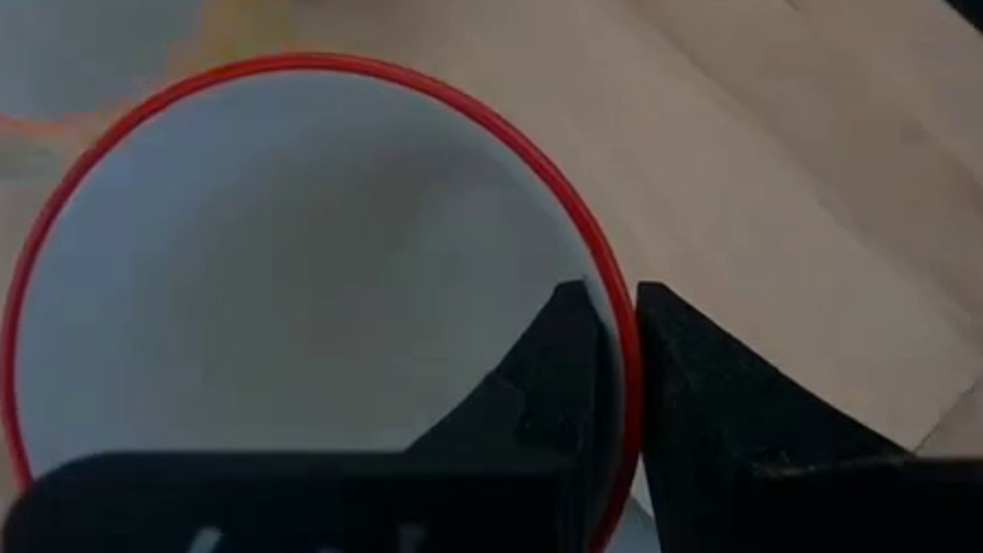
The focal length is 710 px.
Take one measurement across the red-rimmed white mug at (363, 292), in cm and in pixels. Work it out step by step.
Physical span ≈ 8.1 cm
Endpoints: (25, 247), (634, 329)
Span in the image = √((634 − 25)² + (329 − 247)²) = 614 px
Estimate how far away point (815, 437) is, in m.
0.061
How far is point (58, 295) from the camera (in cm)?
9.6
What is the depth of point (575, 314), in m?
0.092
